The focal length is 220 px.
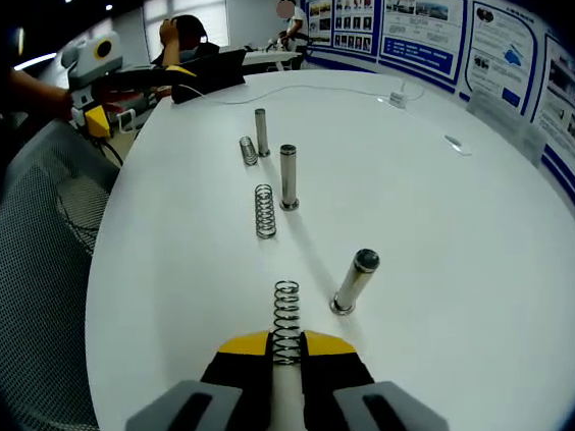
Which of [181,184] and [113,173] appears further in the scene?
[113,173]

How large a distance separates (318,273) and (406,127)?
34.3 cm

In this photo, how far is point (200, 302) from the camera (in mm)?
131

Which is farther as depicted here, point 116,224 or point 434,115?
point 434,115

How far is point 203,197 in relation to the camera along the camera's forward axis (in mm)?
204

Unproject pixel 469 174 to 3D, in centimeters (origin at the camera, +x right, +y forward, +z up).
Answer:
(28.2, 24.1, 7.1)

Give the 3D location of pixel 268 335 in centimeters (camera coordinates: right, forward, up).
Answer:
(-1.0, 10.0, -6.3)

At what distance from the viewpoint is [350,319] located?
12.1cm

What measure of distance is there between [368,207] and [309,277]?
0.091 meters

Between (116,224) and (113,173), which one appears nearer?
(116,224)

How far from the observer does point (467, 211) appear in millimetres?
187

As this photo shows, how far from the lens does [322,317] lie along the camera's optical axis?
0.123 m

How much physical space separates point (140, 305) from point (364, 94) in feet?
2.032

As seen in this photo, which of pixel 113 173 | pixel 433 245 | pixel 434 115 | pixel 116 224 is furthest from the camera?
pixel 434 115

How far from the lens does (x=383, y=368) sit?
0.317 ft

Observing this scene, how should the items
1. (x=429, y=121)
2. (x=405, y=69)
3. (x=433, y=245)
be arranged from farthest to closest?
(x=405, y=69)
(x=429, y=121)
(x=433, y=245)

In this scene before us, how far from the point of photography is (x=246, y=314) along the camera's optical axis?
4.95 inches

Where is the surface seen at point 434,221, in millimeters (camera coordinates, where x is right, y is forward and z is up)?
(145, 177, -3)

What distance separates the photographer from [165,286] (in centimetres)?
13.7

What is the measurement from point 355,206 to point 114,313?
23.1cm

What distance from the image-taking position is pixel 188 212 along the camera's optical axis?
7.50 inches

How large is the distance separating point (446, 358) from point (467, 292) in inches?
2.41

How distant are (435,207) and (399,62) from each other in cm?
273.2
